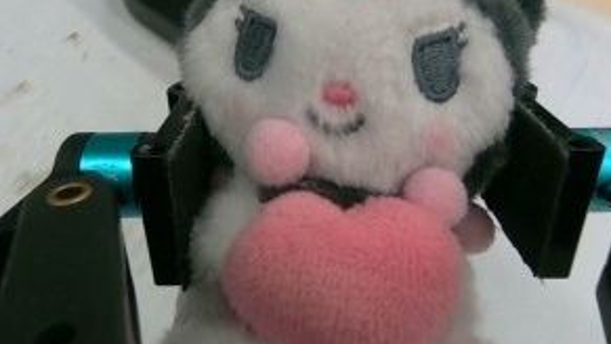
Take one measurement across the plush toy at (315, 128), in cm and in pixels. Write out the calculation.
Actual size ≈ 5.8 cm
Opposite edges: (205, 121), (503, 140)
Apparent size = √((503 - 205)² + (140 - 121)²) = 299 px
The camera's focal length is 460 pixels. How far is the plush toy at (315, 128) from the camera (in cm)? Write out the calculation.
Distance from the camera = focal length × actual size / apparent size = 460 × 5.8 / 299 = 8.9 cm
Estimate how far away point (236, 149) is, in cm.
8.8
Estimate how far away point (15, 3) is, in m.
0.34
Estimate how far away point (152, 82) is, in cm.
29.5
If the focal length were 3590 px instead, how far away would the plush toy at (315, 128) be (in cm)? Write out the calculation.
Distance from the camera = focal length × actual size / apparent size = 3590 × 5.8 / 299 = 69.6 cm
